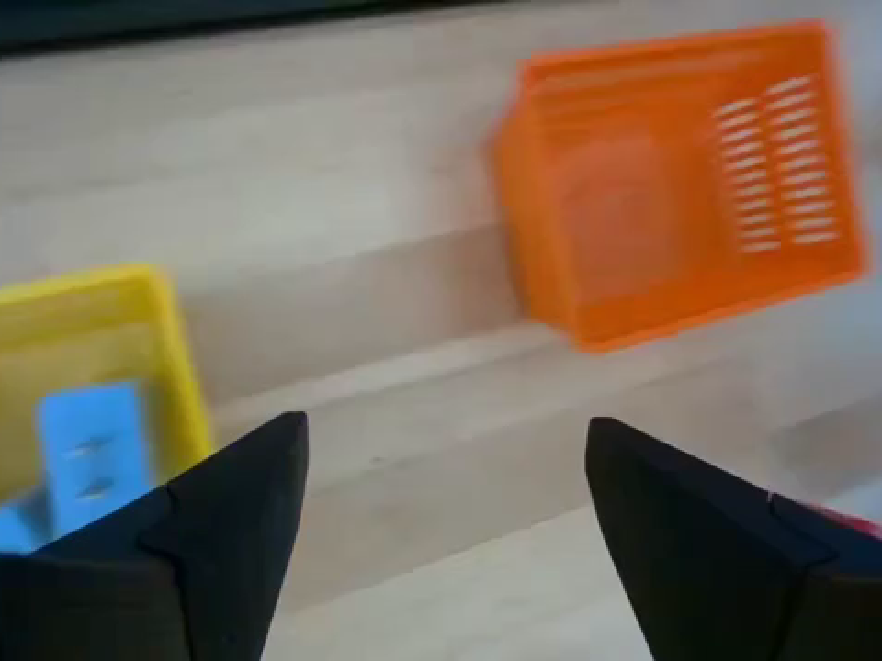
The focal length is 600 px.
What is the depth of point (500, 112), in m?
0.27
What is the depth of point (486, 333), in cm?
27.2
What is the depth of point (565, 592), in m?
0.28
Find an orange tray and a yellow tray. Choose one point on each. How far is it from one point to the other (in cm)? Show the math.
Orange tray: pixel (671, 153), depth ≈ 29.5 cm
Yellow tray: pixel (13, 342), depth ≈ 21.5 cm
Difference in the image plane ≈ 29.3 cm
Depth difference = 29.5 - 21.5 = 8.0 cm
Straight-line distance = sqrt(difference in the image plane^2 + depth difference^2) = sqrt(29.3^2 + 8.0^2) = 30.4 cm
